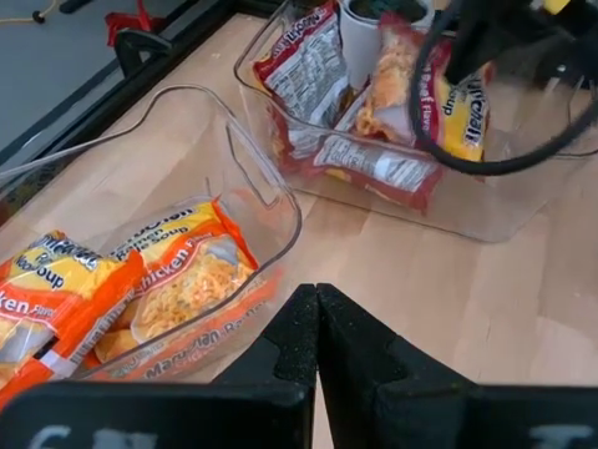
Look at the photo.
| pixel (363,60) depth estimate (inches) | 15.5 |
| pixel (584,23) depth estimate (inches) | 10.5 |
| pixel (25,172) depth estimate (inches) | 14.9 |
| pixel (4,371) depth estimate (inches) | 8.3 |
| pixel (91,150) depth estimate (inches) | 16.4 |
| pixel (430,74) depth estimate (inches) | 13.2 |
